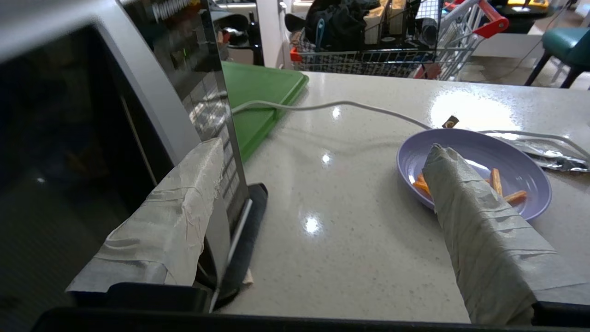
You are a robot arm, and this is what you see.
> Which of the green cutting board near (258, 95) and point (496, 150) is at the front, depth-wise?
Point (496, 150) is the nearer one.
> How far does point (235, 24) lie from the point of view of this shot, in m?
The camera is 1.436 m from point (235, 24).
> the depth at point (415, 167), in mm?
451 mm or so.
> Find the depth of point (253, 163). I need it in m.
Looks like 0.478 m.
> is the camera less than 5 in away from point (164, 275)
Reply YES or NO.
YES
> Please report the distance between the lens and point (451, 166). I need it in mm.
Around 107 mm.
